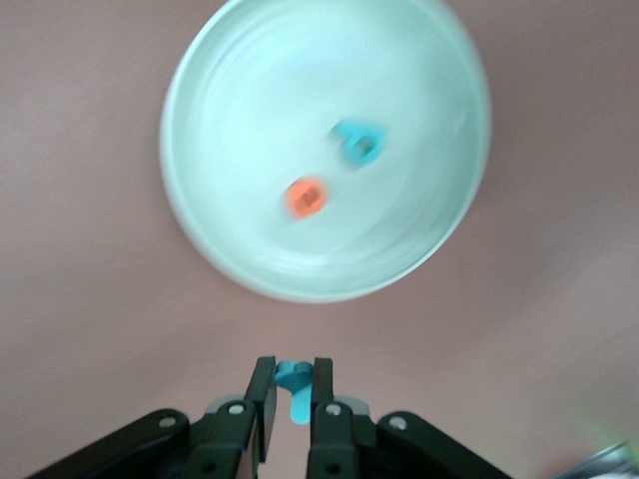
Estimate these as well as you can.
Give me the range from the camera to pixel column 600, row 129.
287 mm

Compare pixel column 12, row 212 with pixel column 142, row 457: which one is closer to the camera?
pixel column 142, row 457

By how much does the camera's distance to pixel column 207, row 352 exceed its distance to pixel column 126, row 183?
59 mm

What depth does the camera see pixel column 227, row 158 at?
242 mm

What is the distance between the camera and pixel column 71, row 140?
227 mm

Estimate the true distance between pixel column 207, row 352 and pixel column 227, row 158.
155 mm

